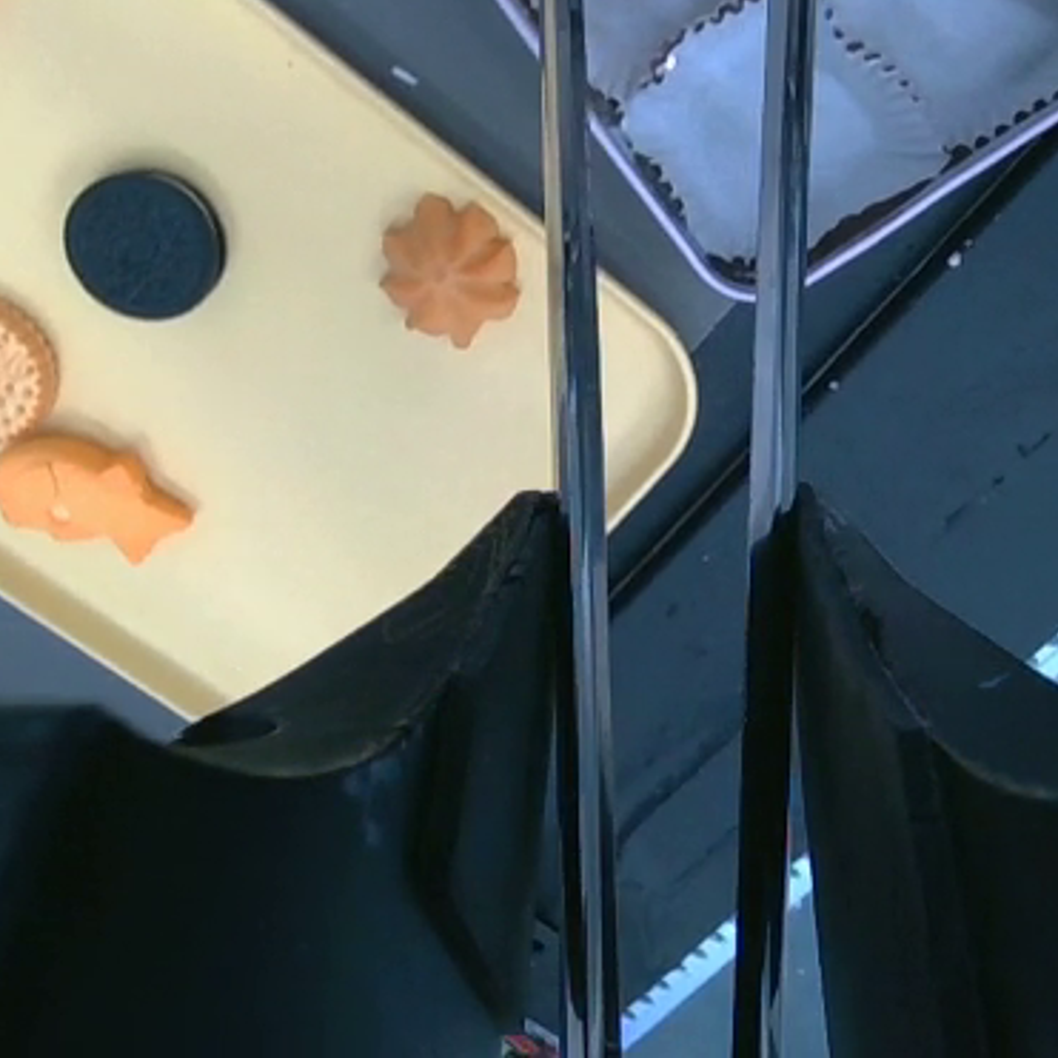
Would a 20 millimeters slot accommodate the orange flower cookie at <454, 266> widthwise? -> No
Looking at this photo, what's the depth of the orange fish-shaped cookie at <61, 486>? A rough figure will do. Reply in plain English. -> 354 millimeters or so.
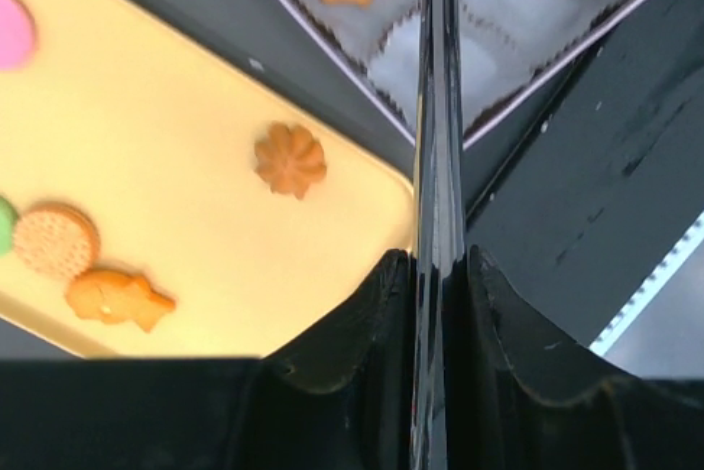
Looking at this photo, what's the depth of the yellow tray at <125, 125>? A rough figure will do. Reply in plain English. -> 329 millimeters or so.
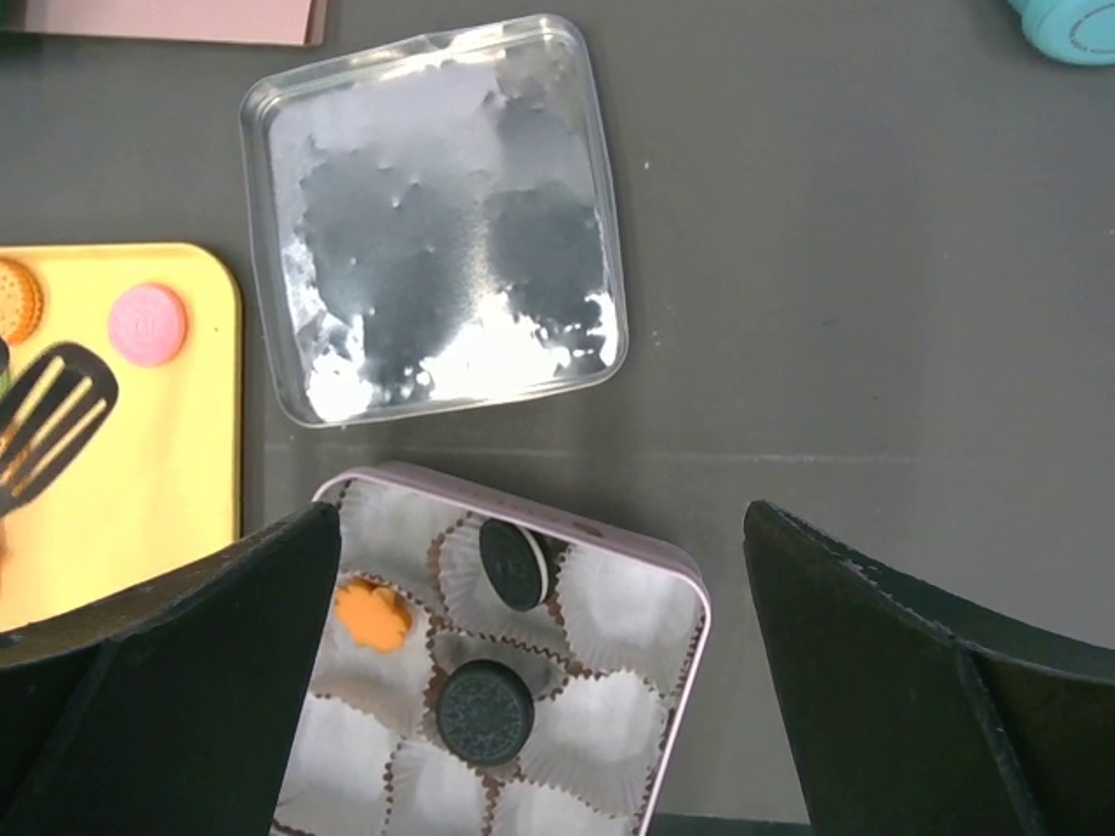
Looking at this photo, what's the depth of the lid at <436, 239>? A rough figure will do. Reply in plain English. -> 353 millimeters or so.
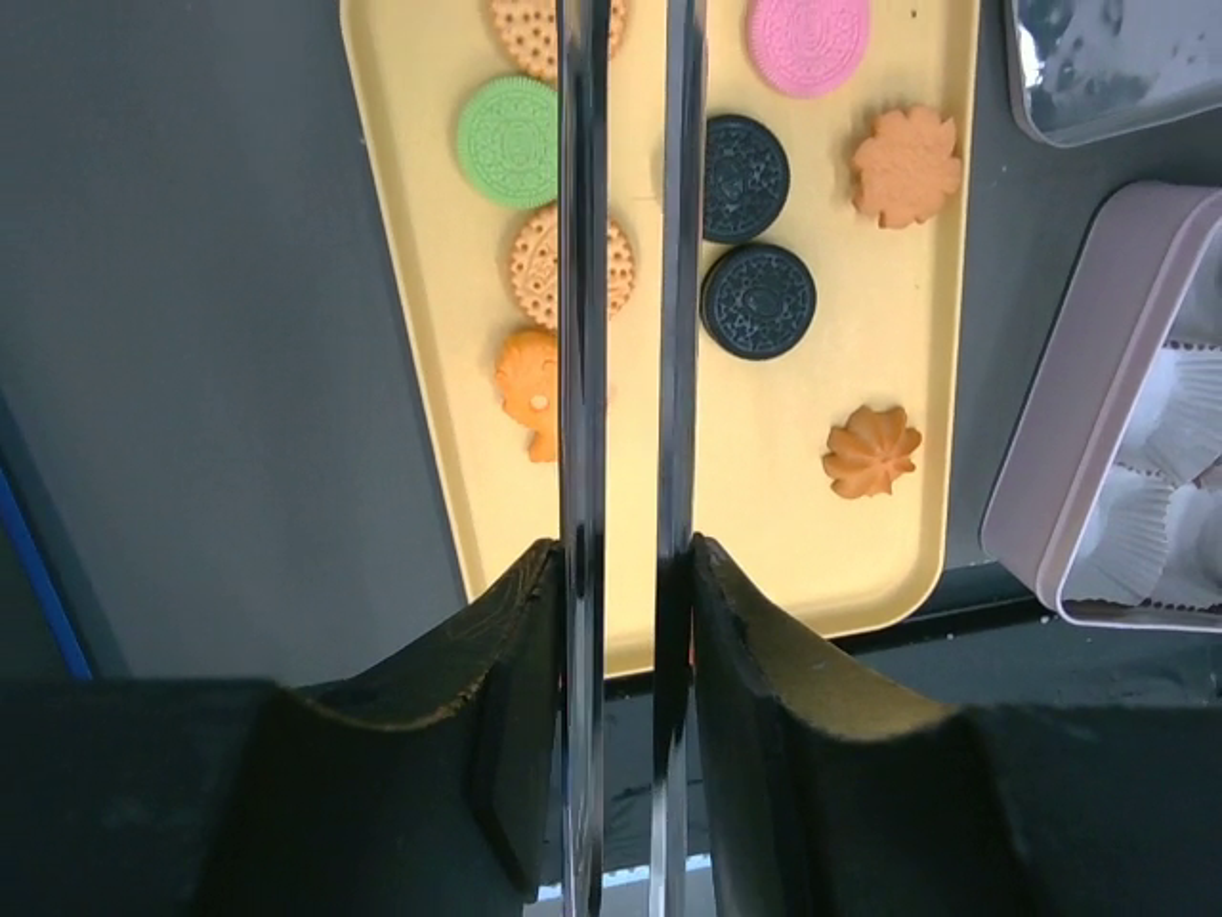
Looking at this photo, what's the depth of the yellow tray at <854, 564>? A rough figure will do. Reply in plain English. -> 360 millimeters or so.
